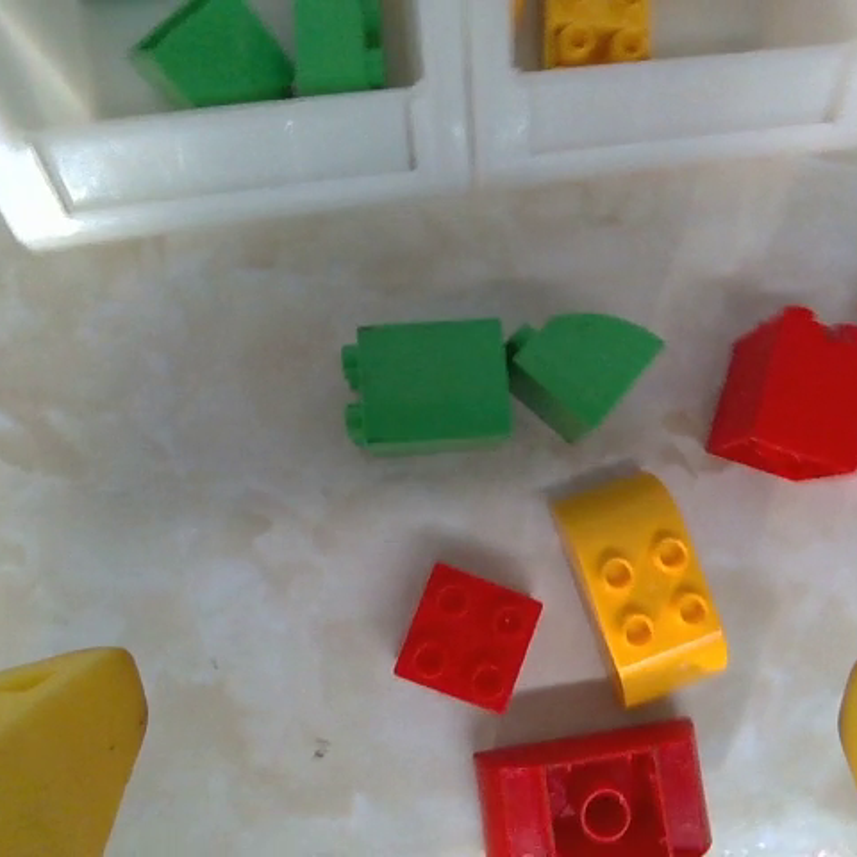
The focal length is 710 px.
Q: If the arm must stay on the far side of the green block at (432, 384) from the yellow brick at (624, 531), which side of the green block at (432, 384) should it be on, right or left? Return JSON.
A: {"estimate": "left"}
Q: If this shot were printed on clear film and looked at from the back, would the shorter red block at (472, 625) appear on the right or left of the yellow brick at (624, 531)? Return JSON.
A: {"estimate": "right"}
